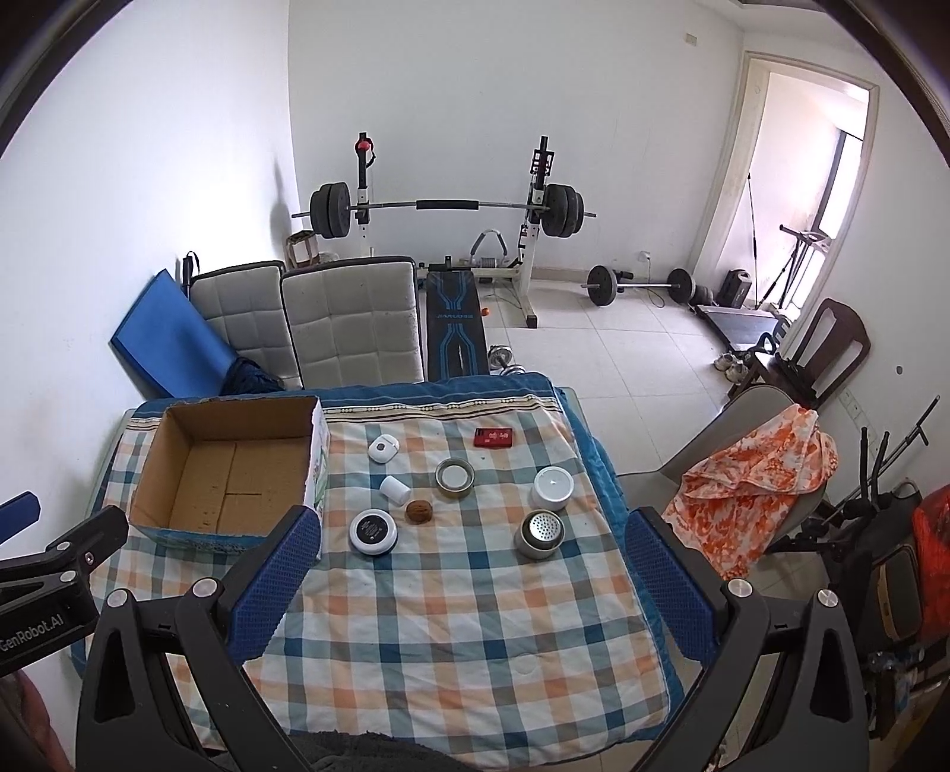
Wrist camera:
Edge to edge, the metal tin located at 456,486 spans 7.3 centimetres.
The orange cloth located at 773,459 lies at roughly 51.0 centimetres from the camera.
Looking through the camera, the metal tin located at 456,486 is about 61.8 centimetres away.
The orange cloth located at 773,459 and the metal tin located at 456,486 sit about 60.5 centimetres from each other.
